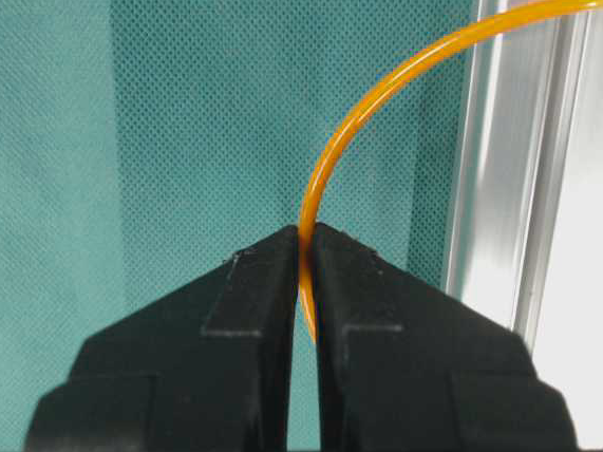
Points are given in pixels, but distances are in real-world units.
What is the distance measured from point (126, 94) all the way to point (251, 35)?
3.7 cm

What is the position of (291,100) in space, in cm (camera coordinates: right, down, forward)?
(-0.2, -3.3, 18.0)

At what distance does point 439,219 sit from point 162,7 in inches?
3.63

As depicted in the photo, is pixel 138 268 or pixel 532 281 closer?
pixel 532 281

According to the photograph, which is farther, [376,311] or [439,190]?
[439,190]

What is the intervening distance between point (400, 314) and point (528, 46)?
0.264ft

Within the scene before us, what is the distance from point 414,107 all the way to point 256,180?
0.153 ft

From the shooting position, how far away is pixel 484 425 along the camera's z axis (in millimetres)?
70

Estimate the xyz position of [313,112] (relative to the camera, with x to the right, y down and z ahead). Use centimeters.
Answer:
(0.3, -3.0, 18.1)

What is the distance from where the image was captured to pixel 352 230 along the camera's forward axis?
0.628ft

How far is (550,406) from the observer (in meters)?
0.072

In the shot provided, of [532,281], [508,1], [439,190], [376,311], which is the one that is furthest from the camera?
[439,190]

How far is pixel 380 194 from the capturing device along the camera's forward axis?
0.188m

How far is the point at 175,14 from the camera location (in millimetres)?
175

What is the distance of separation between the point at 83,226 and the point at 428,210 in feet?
0.318

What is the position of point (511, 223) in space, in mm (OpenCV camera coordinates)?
(49, -1, 160)

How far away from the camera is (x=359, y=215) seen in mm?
190

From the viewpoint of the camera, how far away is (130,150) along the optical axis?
0.187 meters

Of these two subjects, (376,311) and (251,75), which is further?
(251,75)

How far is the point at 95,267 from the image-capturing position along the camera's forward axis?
0.199 metres

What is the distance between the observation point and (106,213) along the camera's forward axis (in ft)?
0.633

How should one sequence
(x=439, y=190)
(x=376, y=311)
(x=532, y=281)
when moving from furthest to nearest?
(x=439, y=190)
(x=532, y=281)
(x=376, y=311)

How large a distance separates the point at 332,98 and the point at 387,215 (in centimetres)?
3.6
